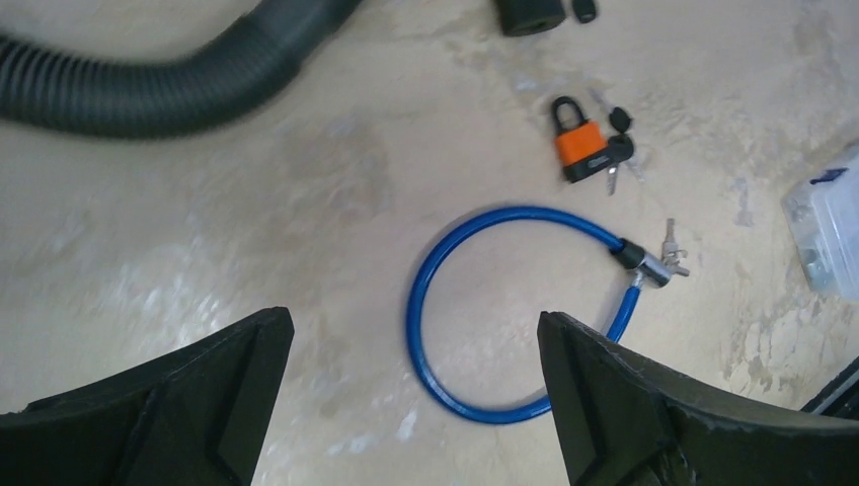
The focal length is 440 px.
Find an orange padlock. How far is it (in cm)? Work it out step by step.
Location: (579, 142)
Endpoints: (567, 97), (590, 174)
Span in the image = sqrt((590 - 567)^2 + (174 - 97)^2) = 80 px
Physical span ≈ 7.2 cm
Distance = focal length * physical span / span in the image = 440 * 7.2 / 80 = 39.6 cm
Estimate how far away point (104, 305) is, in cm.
26.4
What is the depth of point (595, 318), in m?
0.40
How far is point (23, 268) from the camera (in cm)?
25.0
